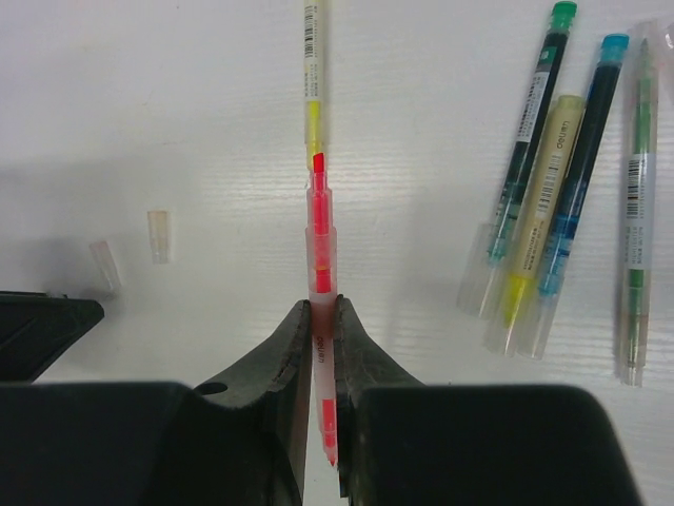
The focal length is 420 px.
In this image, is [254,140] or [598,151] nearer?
[598,151]

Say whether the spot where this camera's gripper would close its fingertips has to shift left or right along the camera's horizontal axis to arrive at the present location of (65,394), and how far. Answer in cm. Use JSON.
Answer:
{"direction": "left", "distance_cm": 1.7}

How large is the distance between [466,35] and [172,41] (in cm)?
16.5

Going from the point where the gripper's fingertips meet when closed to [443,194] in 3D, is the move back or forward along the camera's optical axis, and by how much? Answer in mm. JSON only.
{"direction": "forward", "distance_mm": 52}

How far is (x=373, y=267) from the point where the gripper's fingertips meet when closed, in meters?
0.073

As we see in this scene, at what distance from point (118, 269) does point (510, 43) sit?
0.260 metres

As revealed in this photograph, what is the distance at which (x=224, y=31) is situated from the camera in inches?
8.98

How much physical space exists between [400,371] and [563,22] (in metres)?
0.170

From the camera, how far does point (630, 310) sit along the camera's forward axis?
0.180 metres

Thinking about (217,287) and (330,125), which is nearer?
(330,125)

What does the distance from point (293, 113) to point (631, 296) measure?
183 mm

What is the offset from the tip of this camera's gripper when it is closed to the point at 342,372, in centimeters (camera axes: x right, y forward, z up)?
(0.6, -6.6, -0.4)

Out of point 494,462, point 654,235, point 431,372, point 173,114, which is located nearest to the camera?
point 494,462

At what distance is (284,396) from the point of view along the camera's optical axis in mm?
68

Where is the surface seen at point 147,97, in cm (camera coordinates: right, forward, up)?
(-11.5, 24.9, 9.6)

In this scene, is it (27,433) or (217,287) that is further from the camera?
(217,287)

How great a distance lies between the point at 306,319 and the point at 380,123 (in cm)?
12.4

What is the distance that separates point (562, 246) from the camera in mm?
180

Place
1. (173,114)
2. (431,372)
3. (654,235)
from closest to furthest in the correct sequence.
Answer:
1. (654,235)
2. (431,372)
3. (173,114)

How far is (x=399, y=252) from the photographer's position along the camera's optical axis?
212 mm

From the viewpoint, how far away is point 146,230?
0.855ft

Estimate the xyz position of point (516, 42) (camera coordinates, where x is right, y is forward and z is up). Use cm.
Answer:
(7.9, 18.4, 9.5)

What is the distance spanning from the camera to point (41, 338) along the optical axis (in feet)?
0.730

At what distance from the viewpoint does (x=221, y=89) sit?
0.233 meters

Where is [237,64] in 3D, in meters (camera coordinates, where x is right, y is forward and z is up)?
(-0.056, 0.228, 0.105)

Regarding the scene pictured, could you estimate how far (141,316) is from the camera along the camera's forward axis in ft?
0.887

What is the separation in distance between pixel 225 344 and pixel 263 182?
3.93 inches
